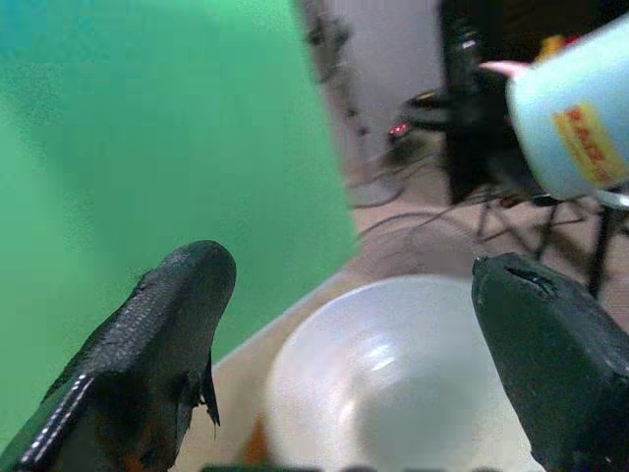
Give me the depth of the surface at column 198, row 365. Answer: 8.0 cm
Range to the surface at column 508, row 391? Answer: 8.4 cm
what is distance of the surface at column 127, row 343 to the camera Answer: 6.0 cm
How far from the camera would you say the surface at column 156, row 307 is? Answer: 6.7 cm
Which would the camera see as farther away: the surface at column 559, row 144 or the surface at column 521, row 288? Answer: the surface at column 559, row 144
